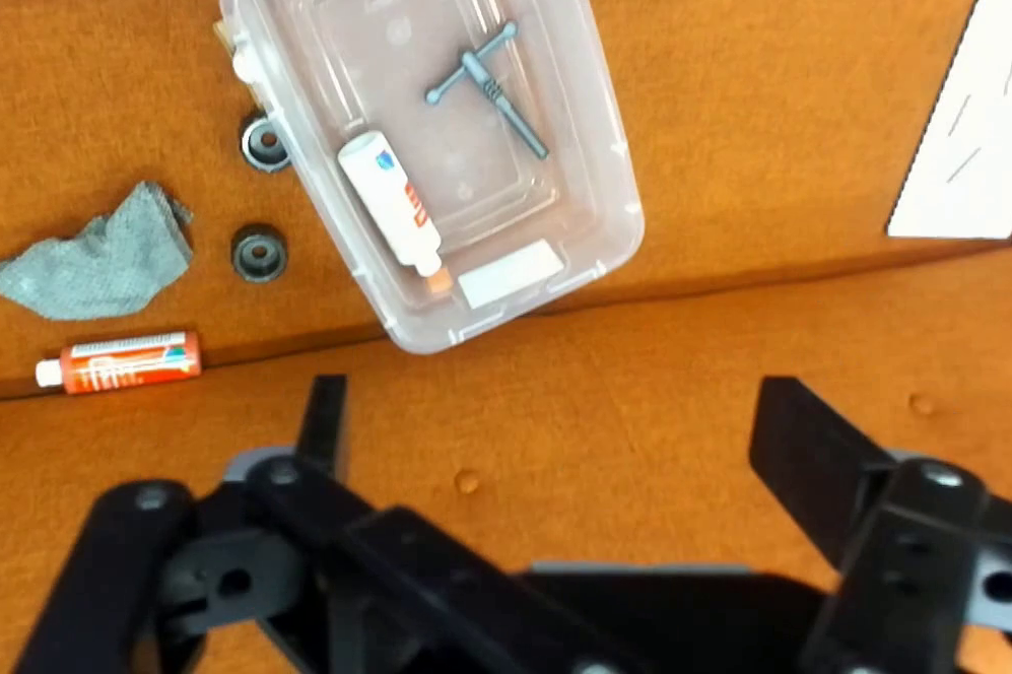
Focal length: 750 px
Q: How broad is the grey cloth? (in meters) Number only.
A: 0.102
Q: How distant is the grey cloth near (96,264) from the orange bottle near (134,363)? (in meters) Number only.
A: 0.122
